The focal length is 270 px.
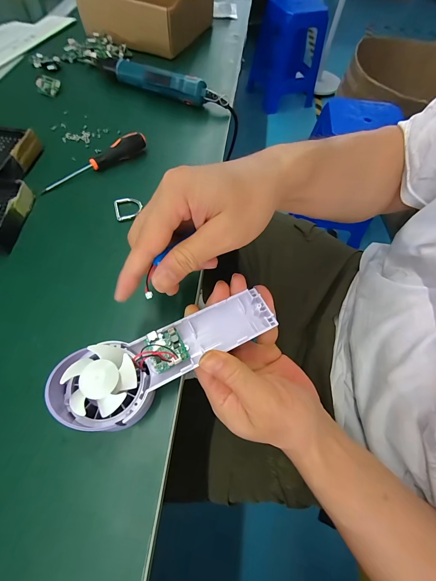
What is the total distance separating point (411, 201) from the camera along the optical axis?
0.303m

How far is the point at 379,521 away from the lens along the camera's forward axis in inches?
8.43

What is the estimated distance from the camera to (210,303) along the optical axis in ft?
0.757

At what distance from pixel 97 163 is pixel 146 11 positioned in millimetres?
354

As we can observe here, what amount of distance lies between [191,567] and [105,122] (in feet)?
3.363

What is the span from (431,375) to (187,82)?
495 mm

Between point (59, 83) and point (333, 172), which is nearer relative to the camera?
point (333, 172)

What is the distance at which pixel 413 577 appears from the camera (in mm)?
205

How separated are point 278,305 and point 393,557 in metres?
0.320

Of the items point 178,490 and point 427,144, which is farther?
point 178,490

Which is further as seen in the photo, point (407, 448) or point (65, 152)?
point (65, 152)

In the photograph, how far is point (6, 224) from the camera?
11.01 inches

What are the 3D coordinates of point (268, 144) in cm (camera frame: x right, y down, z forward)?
(39.3, -114.4, 208.0)

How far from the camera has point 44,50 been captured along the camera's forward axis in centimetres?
52.9

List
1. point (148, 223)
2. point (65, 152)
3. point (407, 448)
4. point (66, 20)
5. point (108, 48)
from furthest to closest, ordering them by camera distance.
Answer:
point (66, 20)
point (108, 48)
point (65, 152)
point (407, 448)
point (148, 223)

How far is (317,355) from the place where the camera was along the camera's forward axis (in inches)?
13.98

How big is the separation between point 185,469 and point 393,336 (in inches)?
14.44

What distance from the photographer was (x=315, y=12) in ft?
5.080

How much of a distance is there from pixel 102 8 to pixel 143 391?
2.239 feet

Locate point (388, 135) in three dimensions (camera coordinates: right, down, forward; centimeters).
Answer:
(19.0, -17.2, 29.5)

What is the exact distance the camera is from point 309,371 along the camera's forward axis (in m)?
0.349

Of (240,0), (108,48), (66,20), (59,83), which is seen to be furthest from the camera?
(240,0)

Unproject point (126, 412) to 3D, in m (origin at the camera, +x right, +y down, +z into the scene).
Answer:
(-0.065, 0.087, 0.189)
